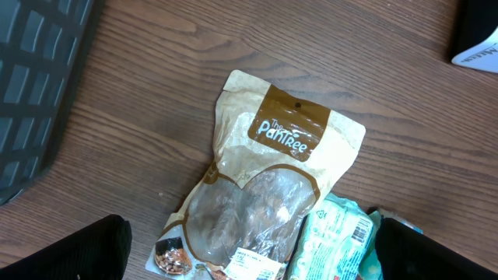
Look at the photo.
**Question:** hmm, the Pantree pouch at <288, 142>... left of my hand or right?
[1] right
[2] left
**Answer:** 1

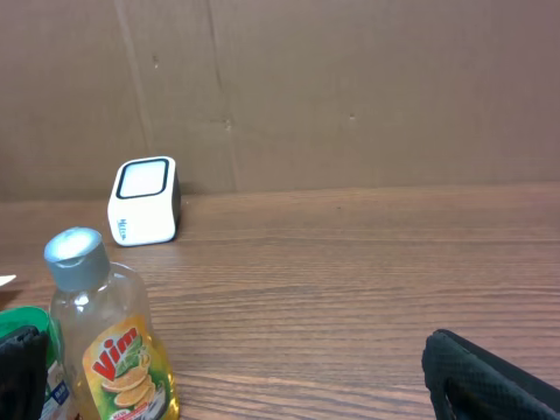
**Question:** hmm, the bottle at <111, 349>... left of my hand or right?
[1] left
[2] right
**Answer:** 1

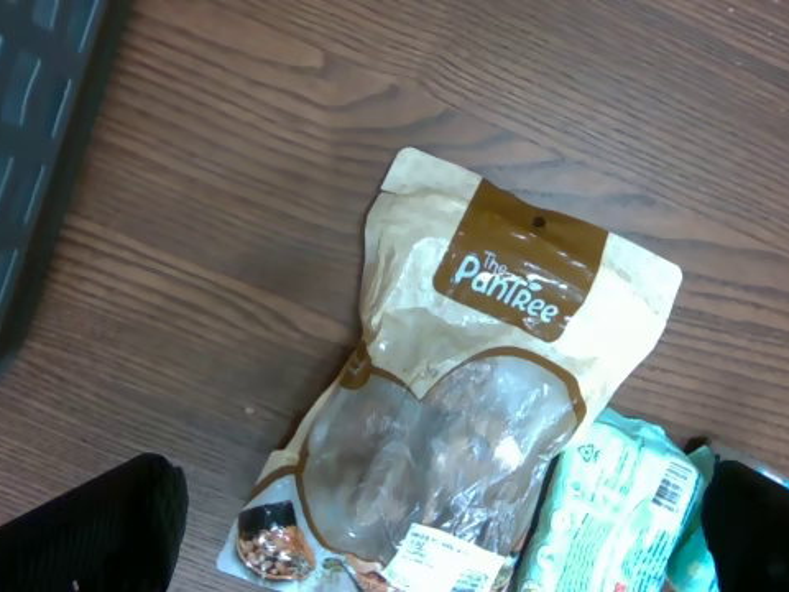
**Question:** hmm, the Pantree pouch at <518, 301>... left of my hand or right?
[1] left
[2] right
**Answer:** 2

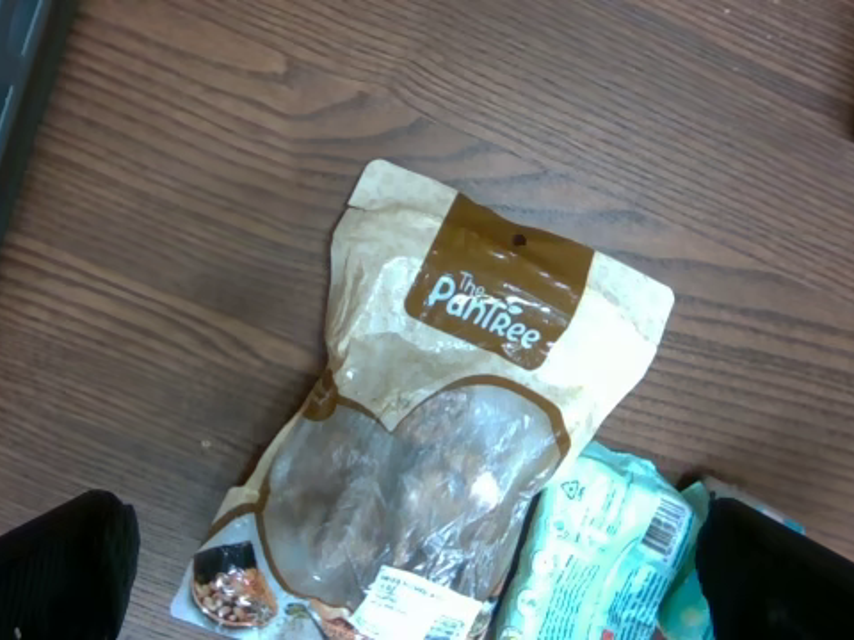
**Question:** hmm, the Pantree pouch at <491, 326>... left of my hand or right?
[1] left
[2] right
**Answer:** 2

